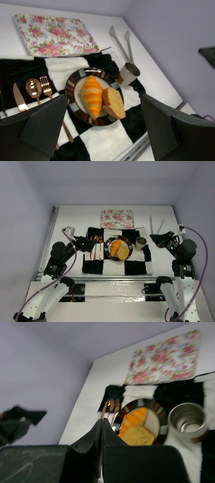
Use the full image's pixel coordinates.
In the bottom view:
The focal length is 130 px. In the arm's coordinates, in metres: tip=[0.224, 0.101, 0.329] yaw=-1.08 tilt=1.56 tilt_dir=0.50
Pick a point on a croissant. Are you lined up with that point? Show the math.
Croissant: pixel (133, 419)
Spot straight below the gripper: (186, 467)
Error right in the picture ~ -0.099 m
Error up in the picture ~ 0.160 m
Picture right, in the arm's axes = (cos(yaw), sin(yaw)) = (cos(-1.08), sin(-1.08)) = (0.471, -0.882)
Picture up, in the arm's axes = (-sin(yaw), cos(yaw)) = (0.882, 0.471)
Move = error right * picture right + error up * picture up = -0.099 * (0.471, -0.882) + 0.160 * (0.882, 0.471) = (0.094, 0.163) m
Goal = tip + move = (0.224, 0.101) + (0.094, 0.163) = (0.318, 0.264) m
Length of the move = sqrt(0.094**2 + 0.163**2) = 0.188 m
Lined up (within 0.02 m)? 0.188 >= 0.02, so no
